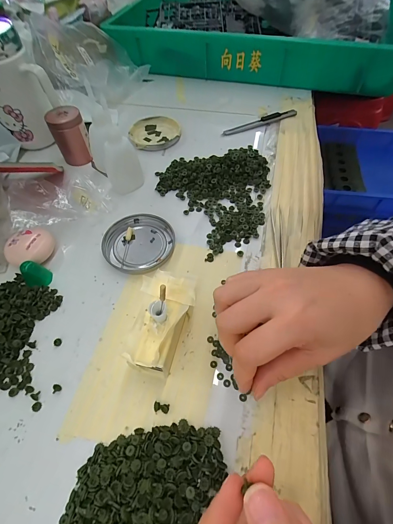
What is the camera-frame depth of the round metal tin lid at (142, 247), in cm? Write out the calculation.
Edges: (101, 243), (175, 243)
True size across the view ~ 8.4 cm
Apparent size = 175 - 101 = 74 px
Focal length ~ 270 px
Depth = focal length * true size / apparent size = 270 * 8.4 / 74 = 30.6 cm
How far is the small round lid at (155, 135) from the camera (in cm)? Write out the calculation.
Edges: (128, 137), (181, 131)
True size across the view ~ 8.4 cm
Apparent size = sqrt((181 - 128)**2 + (137 - 131)**2) = 53 px
Depth = focal length * true size / apparent size = 270 * 8.4 / 53 = 42.8 cm
